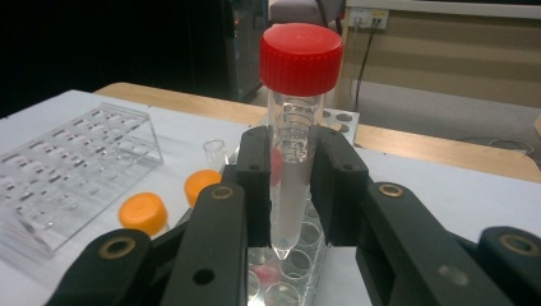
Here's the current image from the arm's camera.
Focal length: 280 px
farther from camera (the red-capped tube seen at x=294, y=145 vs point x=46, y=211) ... point x=46, y=211
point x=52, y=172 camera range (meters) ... 0.25
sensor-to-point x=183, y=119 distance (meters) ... 0.46
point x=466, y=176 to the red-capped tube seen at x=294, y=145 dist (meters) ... 0.35
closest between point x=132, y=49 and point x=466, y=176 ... point x=466, y=176
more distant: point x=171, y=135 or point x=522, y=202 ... point x=171, y=135
